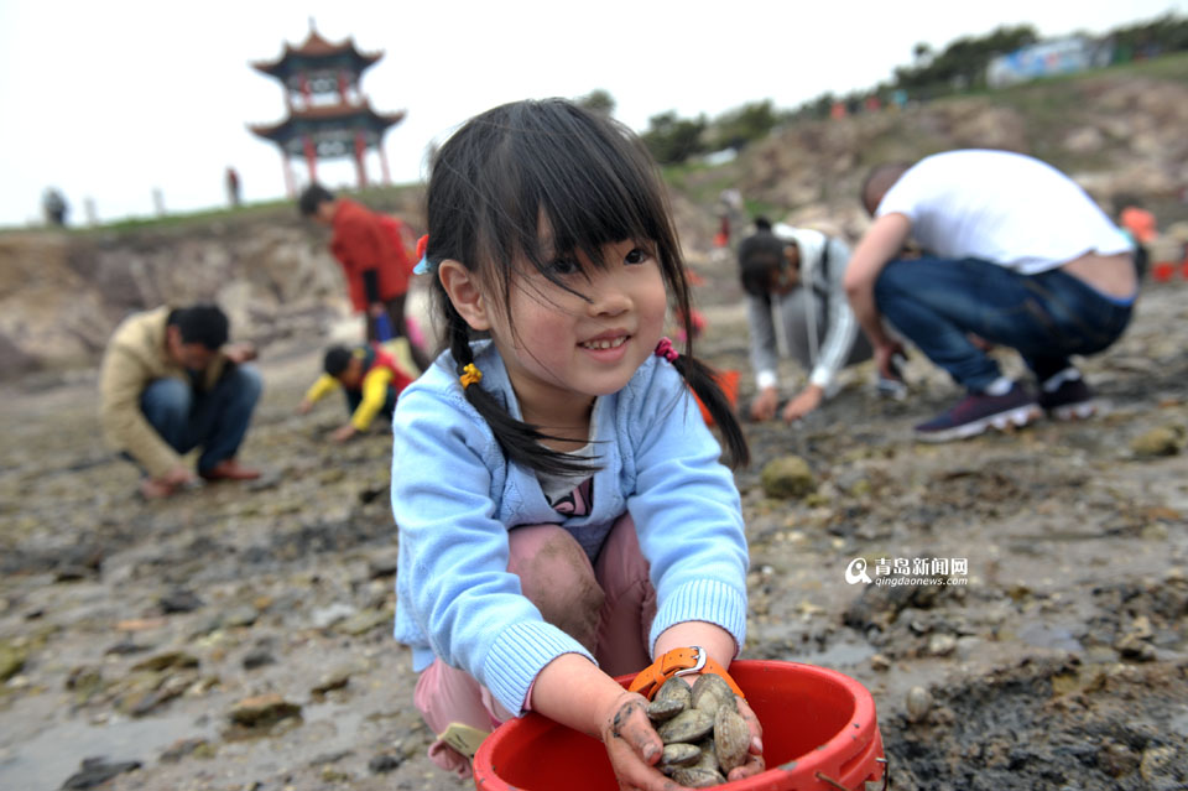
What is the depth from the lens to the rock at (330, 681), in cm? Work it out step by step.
Edges: (310, 688), (351, 676)
Physical size across the line of sight ~ 9.6 cm
Apparent size = sqrt((351 - 310)**2 + (688 - 676)**2) = 43 px
Focal length ~ 860 px
Depth = focal length * physical size / apparent size = 860 * 9.6 / 43 = 192.0 cm
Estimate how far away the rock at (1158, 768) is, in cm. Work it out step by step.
Edges: (1159, 746), (1160, 790)
Physical size across the line of sight ~ 6.0 cm
Apparent size = sqrt((1160 - 1159)**2 + (790 - 746)**2) = 44 px
Depth = focal length * physical size / apparent size = 860 * 6.0 / 44 = 117.3 cm
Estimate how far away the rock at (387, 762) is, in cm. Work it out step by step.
Edges: (369, 770), (401, 757)
Physical size across the line of sight ~ 6.3 cm
Apparent size = sqrt((401 - 369)**2 + (770 - 757)**2) = 35 px
Depth = focal length * physical size / apparent size = 860 * 6.3 / 35 = 154.8 cm
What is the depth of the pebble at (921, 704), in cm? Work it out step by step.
Edges: (918, 686), (918, 722)
Physical size across the line of sight ~ 5.9 cm
Apparent size = 722 - 686 = 36 px
Depth = focal length * physical size / apparent size = 860 * 5.9 / 36 = 140.9 cm
